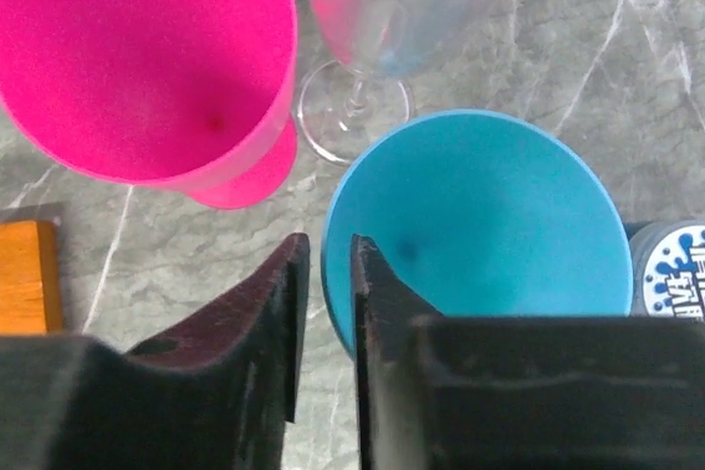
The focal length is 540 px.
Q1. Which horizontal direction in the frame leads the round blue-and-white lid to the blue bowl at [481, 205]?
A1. left

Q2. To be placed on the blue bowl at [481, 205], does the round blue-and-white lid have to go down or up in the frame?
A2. up

